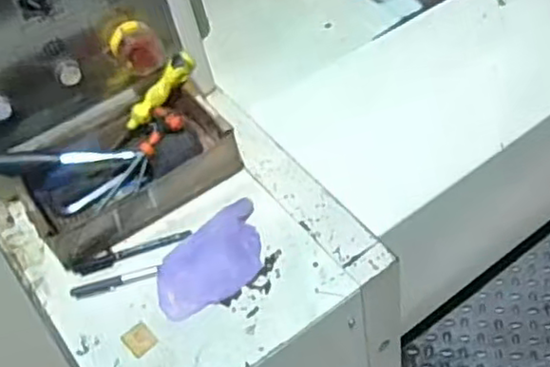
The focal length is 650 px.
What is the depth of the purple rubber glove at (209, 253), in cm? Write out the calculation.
Opposite edges: (159, 307), (257, 230)
True size ~ 14.4 cm
Apparent size = sqrt((257 - 159)**2 + (307 - 230)**2) = 125 px
Depth = focal length * true size / apparent size = 650 * 14.4 / 125 = 74.9 cm
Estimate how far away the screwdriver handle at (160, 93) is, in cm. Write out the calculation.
Opposite edges: (189, 56), (128, 131)
True size ~ 12.5 cm
Apparent size = sqrt((189 - 128)**2 + (131 - 56)**2) = 97 px
Depth = focal length * true size / apparent size = 650 * 12.5 / 97 = 83.8 cm
